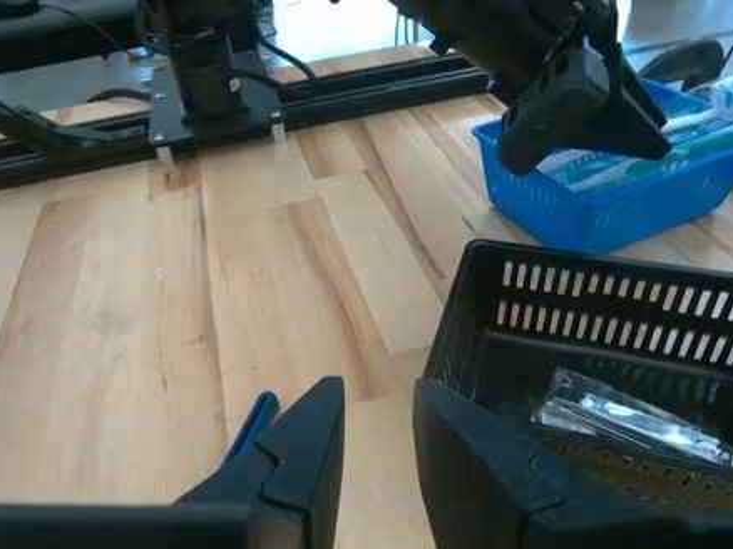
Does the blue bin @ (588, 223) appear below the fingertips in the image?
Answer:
no
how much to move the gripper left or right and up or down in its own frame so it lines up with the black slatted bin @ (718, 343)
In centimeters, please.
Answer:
17.5 cm to the right, then 5.4 cm down
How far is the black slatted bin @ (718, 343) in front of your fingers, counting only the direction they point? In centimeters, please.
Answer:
14.4 cm
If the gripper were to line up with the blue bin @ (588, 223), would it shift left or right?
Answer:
right
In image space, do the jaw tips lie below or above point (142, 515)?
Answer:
above
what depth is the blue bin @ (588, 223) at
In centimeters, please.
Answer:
31.8 cm
